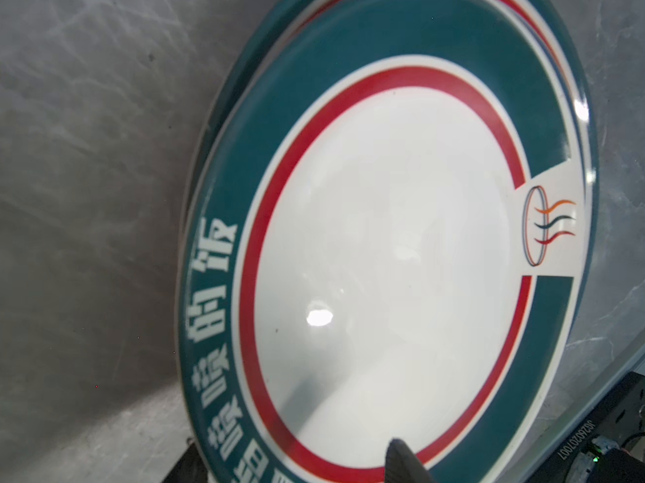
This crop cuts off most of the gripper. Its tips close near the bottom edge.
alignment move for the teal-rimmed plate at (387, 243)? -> Move the gripper 34 millimetres to the right and 42 millimetres up.
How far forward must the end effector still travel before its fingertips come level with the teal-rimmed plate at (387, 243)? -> Approx. 51 millimetres.
